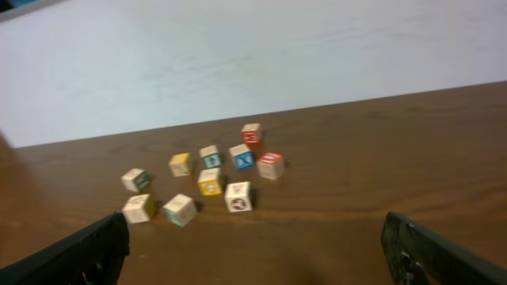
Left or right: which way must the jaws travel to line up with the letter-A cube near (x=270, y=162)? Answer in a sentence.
Aligning the TCP with the letter-A cube near (x=270, y=162) requires a shift to the right.
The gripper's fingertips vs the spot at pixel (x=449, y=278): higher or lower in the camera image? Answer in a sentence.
The gripper's fingertips are higher in the camera image.
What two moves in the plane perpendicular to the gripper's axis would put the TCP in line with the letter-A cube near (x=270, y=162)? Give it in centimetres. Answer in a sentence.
The sideways and vertical offset from the gripper's axis to the letter-A cube near (x=270, y=162) is 2.8 centimetres to the right and 12.0 centimetres down.
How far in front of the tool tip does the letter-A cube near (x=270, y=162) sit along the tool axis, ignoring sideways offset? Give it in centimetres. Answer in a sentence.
The remaining forward travel before the fingers are even with the letter-A cube near (x=270, y=162) is 27.0 centimetres.
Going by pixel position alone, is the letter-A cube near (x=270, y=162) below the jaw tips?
No.
